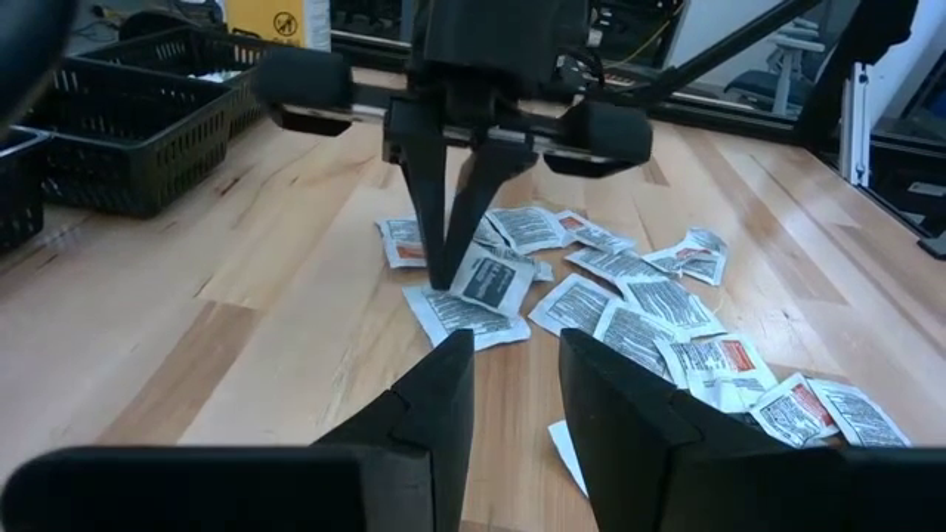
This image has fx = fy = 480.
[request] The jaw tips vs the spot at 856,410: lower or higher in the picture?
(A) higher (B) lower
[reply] A
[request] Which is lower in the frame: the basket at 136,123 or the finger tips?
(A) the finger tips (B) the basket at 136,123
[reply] A
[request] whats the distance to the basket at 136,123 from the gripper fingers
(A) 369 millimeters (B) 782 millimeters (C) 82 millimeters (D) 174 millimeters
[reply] A
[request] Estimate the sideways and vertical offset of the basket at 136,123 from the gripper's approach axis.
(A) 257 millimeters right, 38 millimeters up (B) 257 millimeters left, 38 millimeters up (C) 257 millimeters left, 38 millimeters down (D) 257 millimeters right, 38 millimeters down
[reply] B
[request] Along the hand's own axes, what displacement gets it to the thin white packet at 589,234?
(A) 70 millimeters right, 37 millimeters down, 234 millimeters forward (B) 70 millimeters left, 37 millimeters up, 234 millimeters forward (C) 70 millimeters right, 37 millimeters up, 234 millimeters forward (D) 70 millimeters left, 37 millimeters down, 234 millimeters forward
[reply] A
